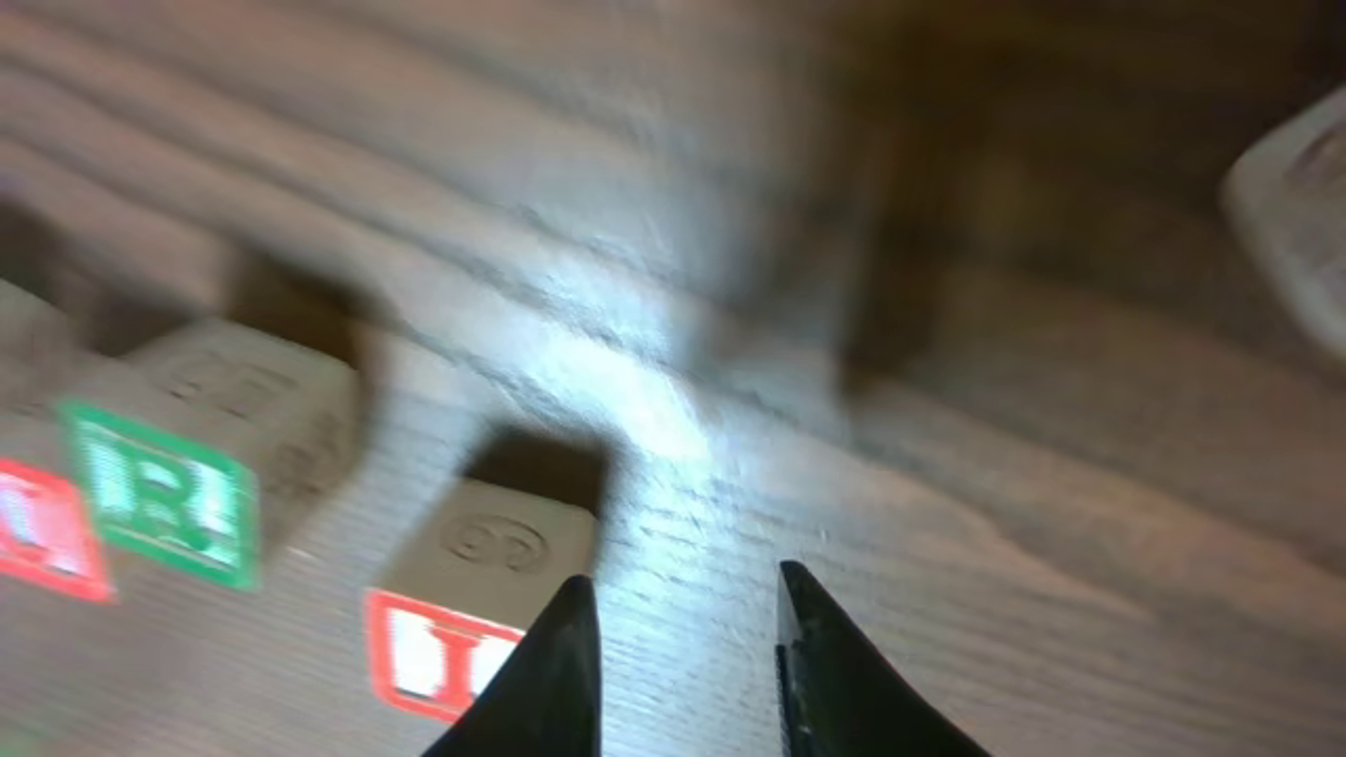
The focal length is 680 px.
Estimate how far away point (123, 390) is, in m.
0.11
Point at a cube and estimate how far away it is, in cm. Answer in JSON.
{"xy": [478, 570], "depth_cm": 11.7}
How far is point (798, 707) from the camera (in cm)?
7.8
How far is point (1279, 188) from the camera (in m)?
0.08
